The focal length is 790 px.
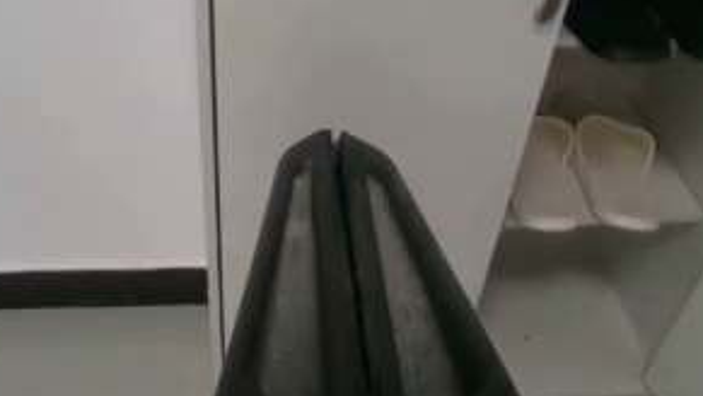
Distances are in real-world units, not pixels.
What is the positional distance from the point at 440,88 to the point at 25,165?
532 millimetres

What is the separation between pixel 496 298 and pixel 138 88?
0.472 meters

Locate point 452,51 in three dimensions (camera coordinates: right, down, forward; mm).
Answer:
(65, -96, 529)

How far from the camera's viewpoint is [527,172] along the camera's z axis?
776 millimetres

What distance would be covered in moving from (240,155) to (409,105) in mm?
123

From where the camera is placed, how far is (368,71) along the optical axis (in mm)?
525

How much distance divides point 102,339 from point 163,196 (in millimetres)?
219

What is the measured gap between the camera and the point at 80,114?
0.823 metres

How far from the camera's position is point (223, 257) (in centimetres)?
61.8

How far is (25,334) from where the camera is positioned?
982 mm

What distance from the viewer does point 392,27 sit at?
1.657 feet

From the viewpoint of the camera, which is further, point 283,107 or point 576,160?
point 576,160

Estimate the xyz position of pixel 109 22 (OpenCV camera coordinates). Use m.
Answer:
(-0.239, -0.173, 0.757)

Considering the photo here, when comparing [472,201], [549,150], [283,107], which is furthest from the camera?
[549,150]

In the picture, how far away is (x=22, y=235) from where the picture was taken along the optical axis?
932 millimetres

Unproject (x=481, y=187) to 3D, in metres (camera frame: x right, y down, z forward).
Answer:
(0.098, -0.009, 0.623)

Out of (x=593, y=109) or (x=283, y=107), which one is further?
(x=593, y=109)

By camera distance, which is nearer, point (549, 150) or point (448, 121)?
point (448, 121)

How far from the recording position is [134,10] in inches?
29.55

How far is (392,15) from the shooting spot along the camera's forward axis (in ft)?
1.638

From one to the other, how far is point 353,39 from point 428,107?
8.2 centimetres

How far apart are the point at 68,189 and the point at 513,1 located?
1.922ft

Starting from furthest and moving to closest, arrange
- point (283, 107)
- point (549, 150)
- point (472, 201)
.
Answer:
1. point (549, 150)
2. point (472, 201)
3. point (283, 107)
